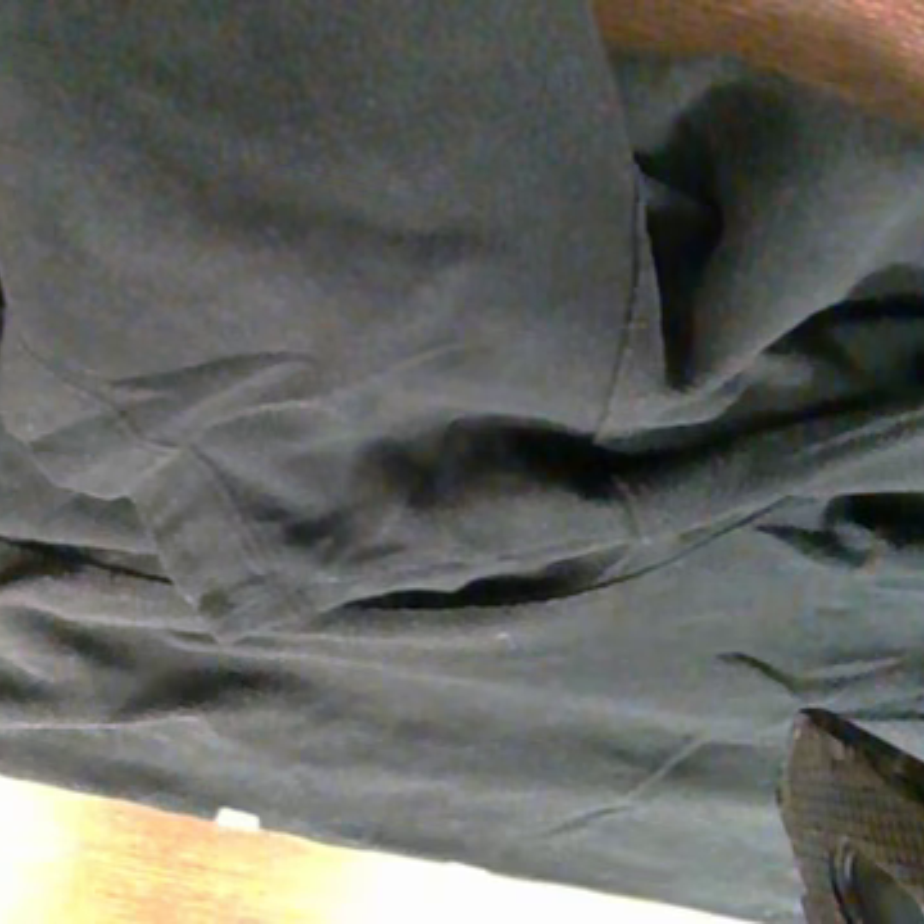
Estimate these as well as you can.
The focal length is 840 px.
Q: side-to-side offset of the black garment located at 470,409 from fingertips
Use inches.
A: right by 0.7 in
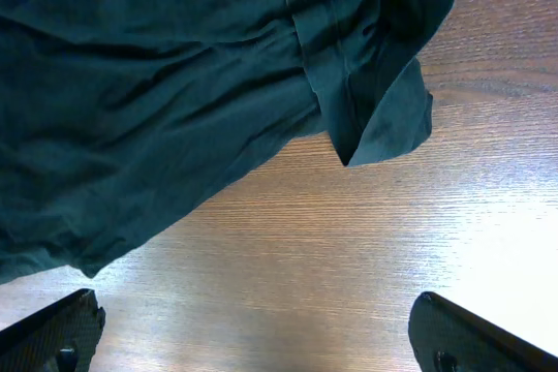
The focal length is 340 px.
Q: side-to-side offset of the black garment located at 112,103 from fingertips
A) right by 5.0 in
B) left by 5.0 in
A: B) left by 5.0 in
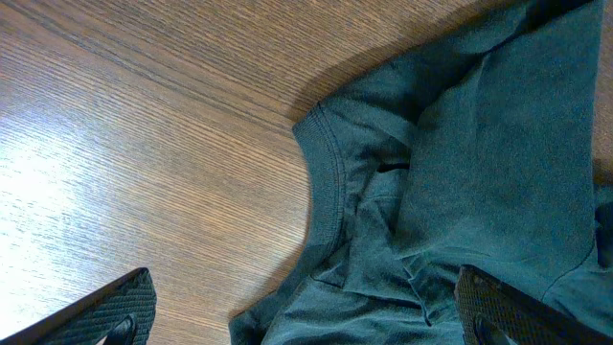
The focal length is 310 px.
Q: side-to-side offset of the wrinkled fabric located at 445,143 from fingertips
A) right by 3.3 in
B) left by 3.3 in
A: A) right by 3.3 in
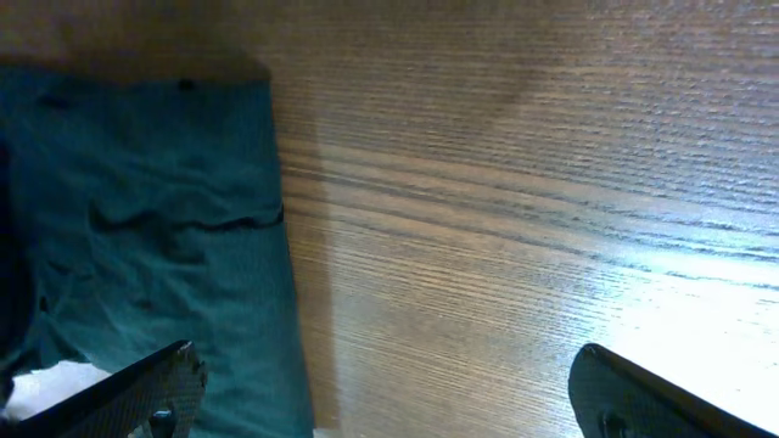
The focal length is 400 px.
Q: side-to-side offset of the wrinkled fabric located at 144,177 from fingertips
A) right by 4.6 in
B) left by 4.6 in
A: B) left by 4.6 in
